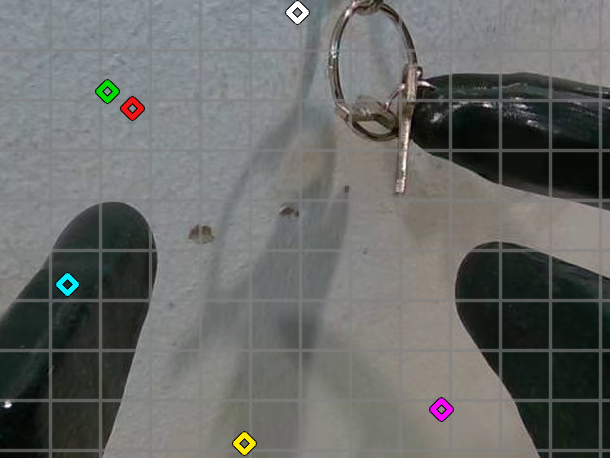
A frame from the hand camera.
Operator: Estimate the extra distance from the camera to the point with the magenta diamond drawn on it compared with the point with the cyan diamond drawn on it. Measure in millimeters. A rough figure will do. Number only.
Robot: 241
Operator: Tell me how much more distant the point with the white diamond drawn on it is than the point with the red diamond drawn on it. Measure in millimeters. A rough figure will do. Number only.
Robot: 21
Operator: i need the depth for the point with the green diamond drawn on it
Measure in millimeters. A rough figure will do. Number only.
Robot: 124
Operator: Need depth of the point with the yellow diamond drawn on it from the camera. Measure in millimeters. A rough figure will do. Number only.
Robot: 207
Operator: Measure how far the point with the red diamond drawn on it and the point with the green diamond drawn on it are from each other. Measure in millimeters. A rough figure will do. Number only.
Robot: 8
